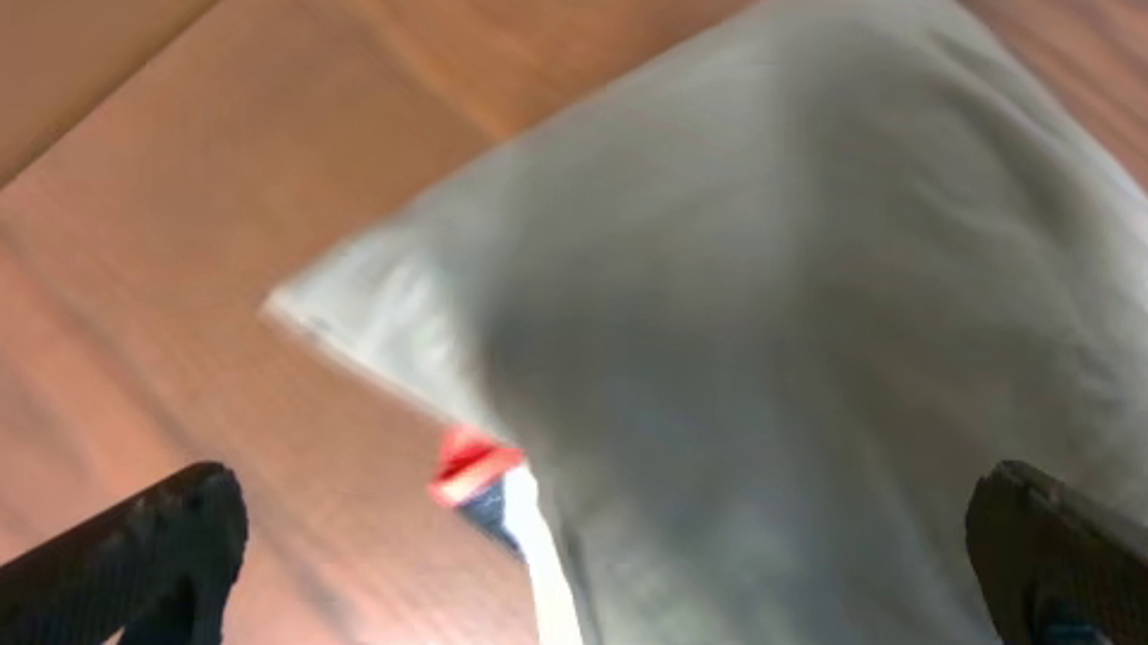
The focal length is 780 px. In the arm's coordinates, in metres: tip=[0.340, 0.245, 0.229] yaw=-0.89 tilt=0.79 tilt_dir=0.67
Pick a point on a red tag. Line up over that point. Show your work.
Red tag: at (478, 463)
Spot straight below the gripper: (600, 501)
Gap right in the picture ≈ -0.050 m
Gap up in the picture ≈ 0.013 m
Picture right, in the arm's axes = (cos(yaw), sin(yaw)) = (cos(-0.89), sin(-0.89)) = (0.629, -0.777)
Picture up, in the arm's axes = (-sin(yaw), cos(yaw)) = (0.777, 0.629)
Move = gap right * picture right + gap up * picture up = -0.050 * (0.629, -0.777) + 0.013 * (0.777, 0.629) = (-0.021, 0.047) m
Goal = tip + move = (0.340, 0.245) + (-0.021, 0.047) = (0.319, 0.292) m
Distance to move = sqrt((-0.021)^2 + 0.047^2) = 0.051 m
Lined up before moving (within 0.02 m)? 0.051 >= 0.02, so no
